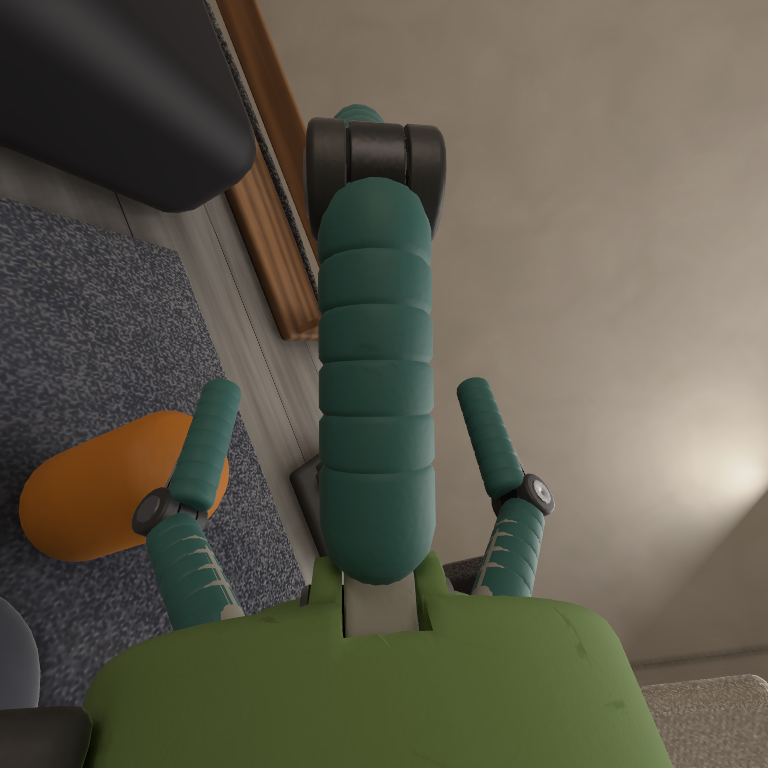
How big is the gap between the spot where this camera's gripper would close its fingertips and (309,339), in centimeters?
41.0

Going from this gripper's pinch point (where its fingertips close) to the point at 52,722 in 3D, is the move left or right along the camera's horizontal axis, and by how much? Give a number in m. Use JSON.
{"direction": "left", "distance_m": 0.019}

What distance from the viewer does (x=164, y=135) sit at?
240 millimetres

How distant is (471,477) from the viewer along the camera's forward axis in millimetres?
2001

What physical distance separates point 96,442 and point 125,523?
0.037 m

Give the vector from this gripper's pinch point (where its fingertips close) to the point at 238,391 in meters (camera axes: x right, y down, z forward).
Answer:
(-0.045, 0.022, 0.012)

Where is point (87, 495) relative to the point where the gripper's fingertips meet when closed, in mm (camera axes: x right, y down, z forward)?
(-101, 61, 10)

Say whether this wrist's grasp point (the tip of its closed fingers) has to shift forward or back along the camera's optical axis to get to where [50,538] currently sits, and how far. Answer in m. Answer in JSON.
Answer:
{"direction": "forward", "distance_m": 0.019}

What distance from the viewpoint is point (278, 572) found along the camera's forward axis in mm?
306

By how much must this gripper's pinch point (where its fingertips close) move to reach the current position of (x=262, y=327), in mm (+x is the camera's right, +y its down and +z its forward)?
(-134, -48, 309)

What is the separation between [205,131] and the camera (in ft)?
0.839

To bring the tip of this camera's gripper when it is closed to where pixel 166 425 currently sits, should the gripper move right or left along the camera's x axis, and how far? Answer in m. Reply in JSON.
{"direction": "left", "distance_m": 0.079}

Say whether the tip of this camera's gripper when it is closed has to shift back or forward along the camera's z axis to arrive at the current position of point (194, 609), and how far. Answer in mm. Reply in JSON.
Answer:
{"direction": "back", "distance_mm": 48}

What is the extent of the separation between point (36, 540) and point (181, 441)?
70 mm

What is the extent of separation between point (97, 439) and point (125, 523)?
0.040 m

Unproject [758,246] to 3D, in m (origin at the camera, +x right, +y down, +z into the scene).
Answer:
(1.609, -0.591, 1.586)

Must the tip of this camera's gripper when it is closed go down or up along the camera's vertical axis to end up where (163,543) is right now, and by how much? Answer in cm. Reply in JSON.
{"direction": "down", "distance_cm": 6.1}

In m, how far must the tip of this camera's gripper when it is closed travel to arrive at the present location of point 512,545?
0.083

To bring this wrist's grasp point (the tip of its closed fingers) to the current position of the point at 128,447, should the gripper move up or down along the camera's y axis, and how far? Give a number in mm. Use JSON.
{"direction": "down", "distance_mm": 43}

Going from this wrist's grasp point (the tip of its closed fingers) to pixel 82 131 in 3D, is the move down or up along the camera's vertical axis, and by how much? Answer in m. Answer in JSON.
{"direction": "up", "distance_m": 0.129}
